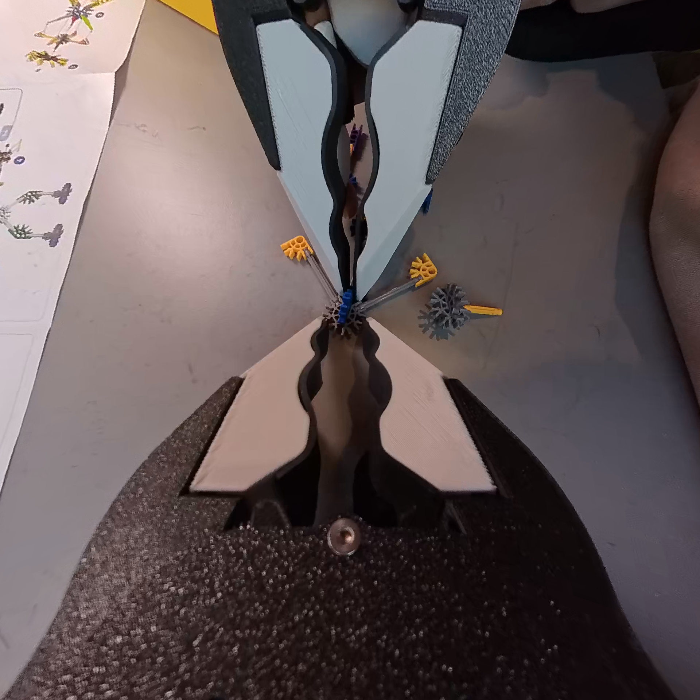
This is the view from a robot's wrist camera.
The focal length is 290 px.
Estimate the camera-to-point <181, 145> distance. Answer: The camera is 0.194 m from point <181, 145>.
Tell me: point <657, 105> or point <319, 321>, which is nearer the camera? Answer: Point <319, 321> is nearer.
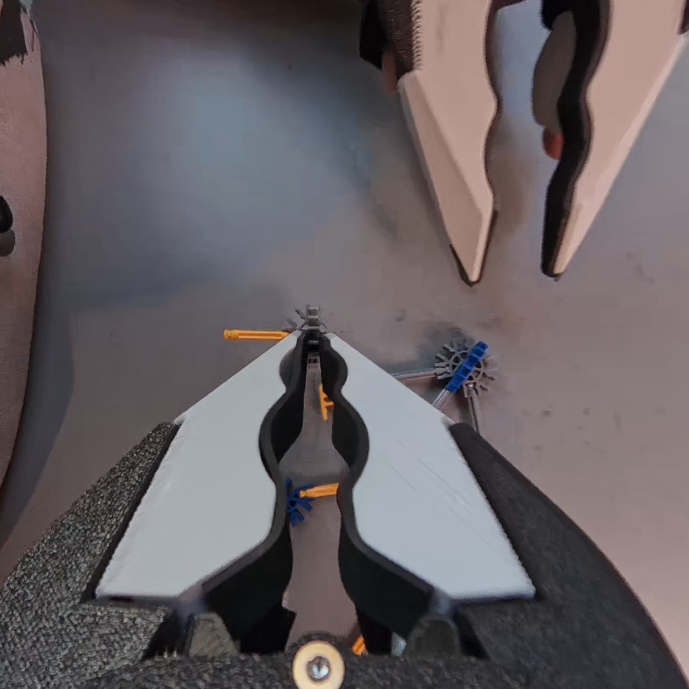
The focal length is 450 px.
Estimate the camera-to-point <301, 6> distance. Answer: The camera is 0.222 m from point <301, 6>.
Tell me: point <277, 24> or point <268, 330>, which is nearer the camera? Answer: Point <268, 330> is nearer.
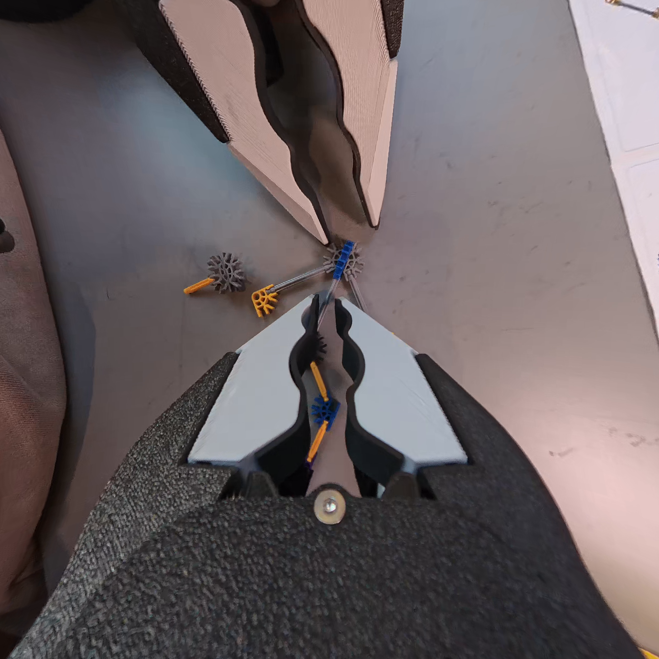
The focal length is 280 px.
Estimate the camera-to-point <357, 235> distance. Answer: The camera is 0.157 m from point <357, 235>.
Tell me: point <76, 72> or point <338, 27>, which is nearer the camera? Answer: Point <338, 27> is nearer.
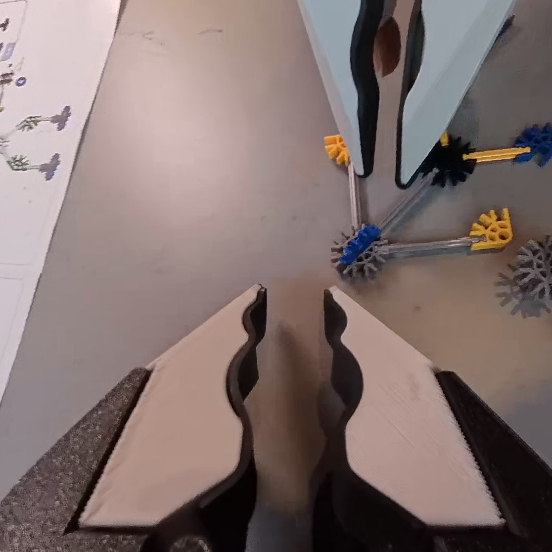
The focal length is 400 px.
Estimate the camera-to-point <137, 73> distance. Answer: The camera is 0.238 m from point <137, 73>.
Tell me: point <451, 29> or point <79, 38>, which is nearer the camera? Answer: Point <451, 29> is nearer.
